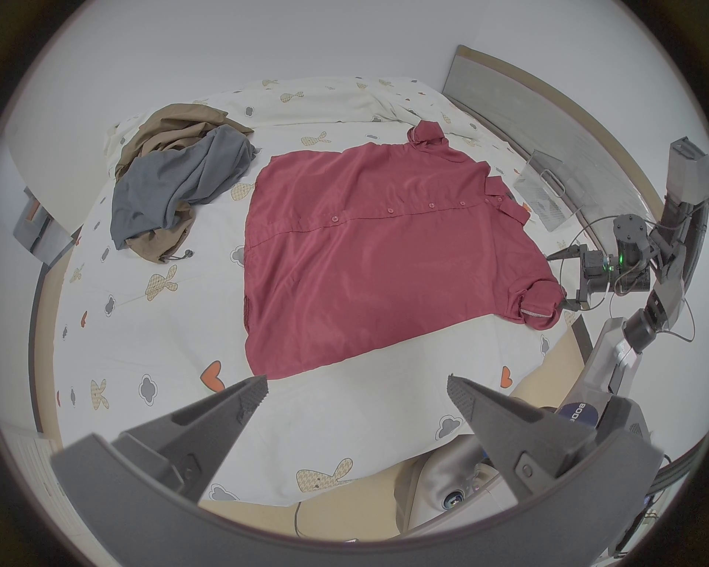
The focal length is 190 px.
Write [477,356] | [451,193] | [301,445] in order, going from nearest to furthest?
[301,445] < [477,356] < [451,193]

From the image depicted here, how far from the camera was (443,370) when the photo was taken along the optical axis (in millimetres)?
241

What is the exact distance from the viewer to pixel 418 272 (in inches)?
11.71

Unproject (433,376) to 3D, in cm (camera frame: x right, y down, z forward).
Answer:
(11.0, 12.8, 23.8)

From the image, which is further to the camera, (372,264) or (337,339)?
(372,264)

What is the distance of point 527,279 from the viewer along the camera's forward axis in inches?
11.99

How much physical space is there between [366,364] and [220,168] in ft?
1.480

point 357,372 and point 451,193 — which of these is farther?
point 451,193

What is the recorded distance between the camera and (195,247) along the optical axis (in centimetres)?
28.3

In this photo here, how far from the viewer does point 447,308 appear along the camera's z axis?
0.275 meters

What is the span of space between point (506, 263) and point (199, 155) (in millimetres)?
656

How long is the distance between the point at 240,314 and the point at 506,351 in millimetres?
426

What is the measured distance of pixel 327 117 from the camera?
0.511 m

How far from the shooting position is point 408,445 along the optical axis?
0.658 feet

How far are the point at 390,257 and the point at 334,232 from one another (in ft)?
0.334

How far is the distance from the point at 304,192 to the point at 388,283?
0.771 feet

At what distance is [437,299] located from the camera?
28.0cm

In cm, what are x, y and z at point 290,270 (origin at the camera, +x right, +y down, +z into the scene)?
(-9.5, -2.0, 27.5)

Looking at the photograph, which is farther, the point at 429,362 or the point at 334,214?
the point at 334,214

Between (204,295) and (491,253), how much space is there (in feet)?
1.653

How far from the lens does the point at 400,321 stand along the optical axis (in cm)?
26.1

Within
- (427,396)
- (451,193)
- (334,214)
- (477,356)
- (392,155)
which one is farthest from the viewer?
(392,155)

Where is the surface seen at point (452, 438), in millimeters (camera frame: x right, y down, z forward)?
(143, 226, 212)
